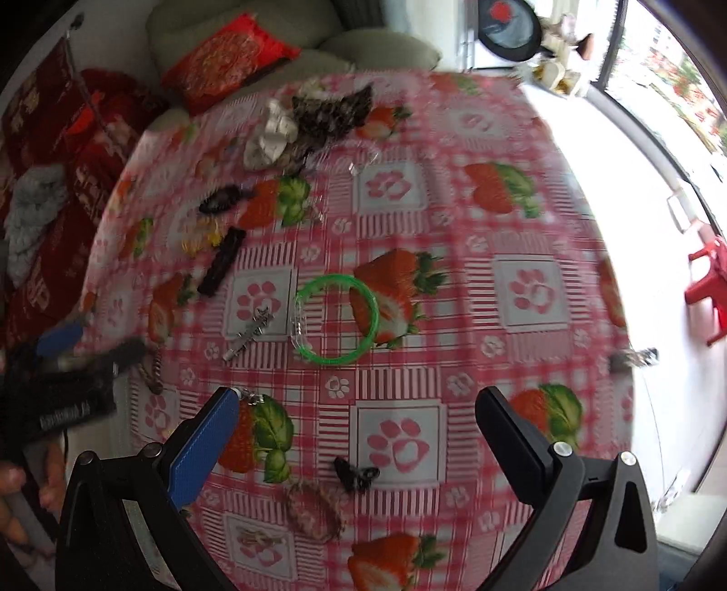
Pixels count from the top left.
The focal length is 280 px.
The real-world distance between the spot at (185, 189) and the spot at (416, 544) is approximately twenty inches.
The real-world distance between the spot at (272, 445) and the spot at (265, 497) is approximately two inches.
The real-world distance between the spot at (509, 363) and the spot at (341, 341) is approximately six inches.
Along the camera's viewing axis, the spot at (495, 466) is seven inches out.
